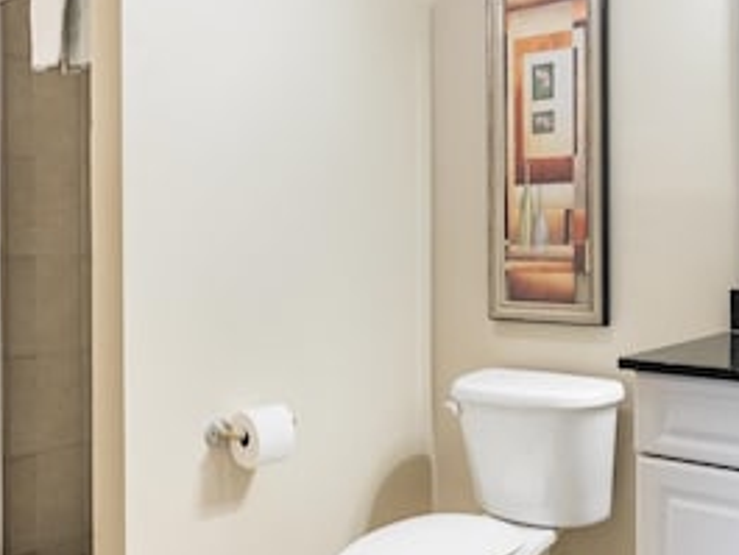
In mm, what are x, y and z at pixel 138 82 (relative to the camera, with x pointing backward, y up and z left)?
(-1977, 426, 480)

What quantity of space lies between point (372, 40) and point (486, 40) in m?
0.33

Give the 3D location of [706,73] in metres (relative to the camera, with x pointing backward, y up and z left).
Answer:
(-1.99, 0.50, -0.83)

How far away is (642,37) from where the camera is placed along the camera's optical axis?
2.10 m

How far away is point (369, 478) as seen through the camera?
2526 millimetres

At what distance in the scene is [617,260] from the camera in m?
2.20

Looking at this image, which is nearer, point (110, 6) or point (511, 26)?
point (110, 6)

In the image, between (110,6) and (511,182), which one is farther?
(511,182)

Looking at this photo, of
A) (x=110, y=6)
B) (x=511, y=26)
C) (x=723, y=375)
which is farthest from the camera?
(x=511, y=26)

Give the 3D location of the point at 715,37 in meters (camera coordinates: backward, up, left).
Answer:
(-1.96, 0.59, -0.85)

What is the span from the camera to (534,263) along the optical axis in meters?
2.36

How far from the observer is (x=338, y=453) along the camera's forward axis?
2.44 m

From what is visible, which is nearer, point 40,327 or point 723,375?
point 723,375

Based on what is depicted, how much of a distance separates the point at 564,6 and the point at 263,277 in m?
1.06

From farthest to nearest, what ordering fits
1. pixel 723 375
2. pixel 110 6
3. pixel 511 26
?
pixel 511 26 > pixel 110 6 > pixel 723 375

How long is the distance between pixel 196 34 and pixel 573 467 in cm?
134

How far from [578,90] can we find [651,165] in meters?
0.29

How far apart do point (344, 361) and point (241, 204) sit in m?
0.53

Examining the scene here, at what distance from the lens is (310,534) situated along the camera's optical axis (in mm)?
2372

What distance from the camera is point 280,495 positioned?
90.4 inches

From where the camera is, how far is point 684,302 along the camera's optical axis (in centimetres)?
207

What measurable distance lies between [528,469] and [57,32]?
154 cm

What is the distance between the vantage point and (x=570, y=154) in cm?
225
